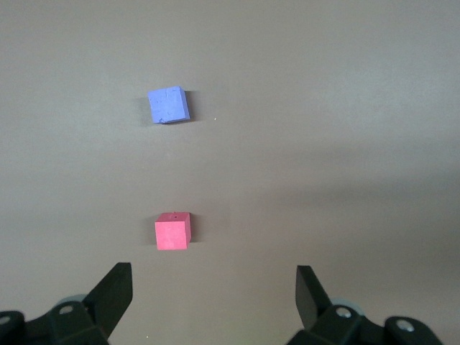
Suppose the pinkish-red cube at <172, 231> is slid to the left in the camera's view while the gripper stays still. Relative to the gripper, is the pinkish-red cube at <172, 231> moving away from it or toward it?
away from it
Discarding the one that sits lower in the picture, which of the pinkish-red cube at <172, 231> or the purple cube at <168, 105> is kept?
the purple cube
